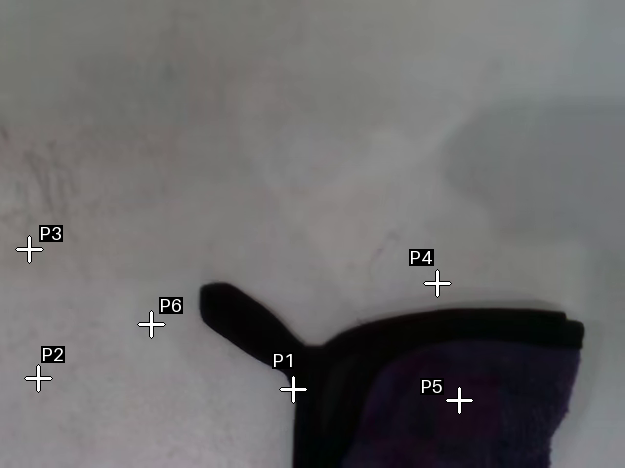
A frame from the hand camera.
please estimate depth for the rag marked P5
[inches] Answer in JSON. {"answer_in": 9.5}
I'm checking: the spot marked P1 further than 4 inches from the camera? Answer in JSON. {"answer": true}
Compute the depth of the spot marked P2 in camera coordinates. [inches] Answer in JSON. {"answer_in": 10.0}
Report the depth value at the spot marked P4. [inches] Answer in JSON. {"answer_in": 10.5}
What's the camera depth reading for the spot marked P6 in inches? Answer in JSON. {"answer_in": 10.2}
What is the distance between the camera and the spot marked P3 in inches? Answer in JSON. {"answer_in": 10.0}
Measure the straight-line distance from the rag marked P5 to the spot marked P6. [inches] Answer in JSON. {"answer_in": 5.3}
